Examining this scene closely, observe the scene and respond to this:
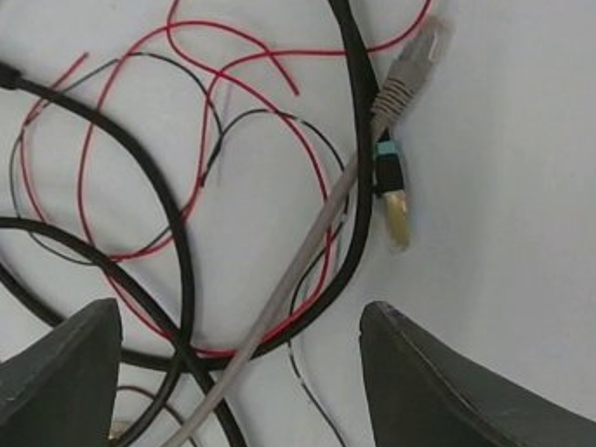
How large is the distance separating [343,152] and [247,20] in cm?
7.7

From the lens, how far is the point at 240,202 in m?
0.30

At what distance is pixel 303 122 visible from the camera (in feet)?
0.94

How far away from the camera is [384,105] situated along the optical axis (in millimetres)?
273

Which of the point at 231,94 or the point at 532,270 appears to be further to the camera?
the point at 231,94

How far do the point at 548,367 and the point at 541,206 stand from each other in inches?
2.39

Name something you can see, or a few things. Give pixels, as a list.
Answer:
- cables (200, 169)

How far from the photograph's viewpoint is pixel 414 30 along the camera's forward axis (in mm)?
284

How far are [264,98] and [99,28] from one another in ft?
0.32

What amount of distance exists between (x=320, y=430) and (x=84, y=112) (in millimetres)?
186

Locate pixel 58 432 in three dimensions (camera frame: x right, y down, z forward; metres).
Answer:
(-0.035, 0.031, 0.096)

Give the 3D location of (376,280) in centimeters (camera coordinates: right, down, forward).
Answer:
(3.2, 2.4, 28.3)

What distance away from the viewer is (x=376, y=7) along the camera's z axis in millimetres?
290

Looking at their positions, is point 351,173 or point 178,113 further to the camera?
point 178,113

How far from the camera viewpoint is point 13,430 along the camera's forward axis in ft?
0.26

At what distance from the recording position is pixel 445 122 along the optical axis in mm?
278

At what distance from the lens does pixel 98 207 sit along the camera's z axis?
328 millimetres

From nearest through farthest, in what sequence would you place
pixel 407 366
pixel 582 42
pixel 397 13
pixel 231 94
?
pixel 407 366, pixel 582 42, pixel 397 13, pixel 231 94
